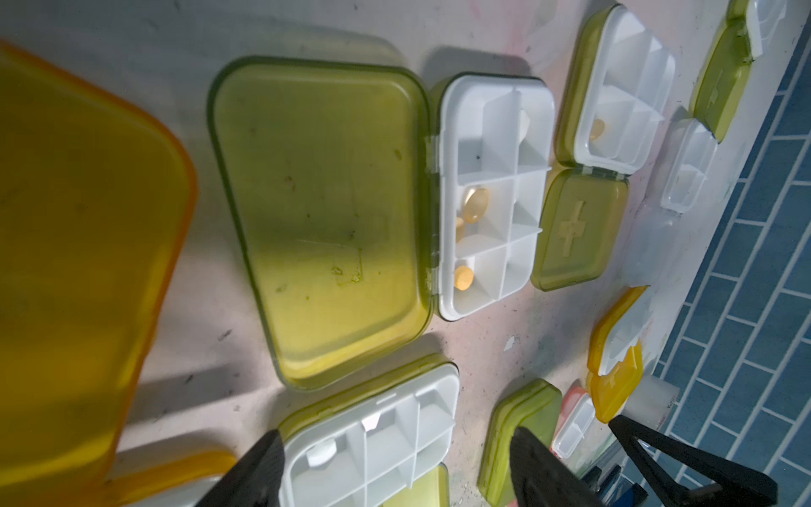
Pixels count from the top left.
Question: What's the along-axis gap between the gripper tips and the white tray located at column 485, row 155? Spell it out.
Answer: Six centimetres.

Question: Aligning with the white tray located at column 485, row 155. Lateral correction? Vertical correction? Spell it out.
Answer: Right four centimetres and up seven centimetres.

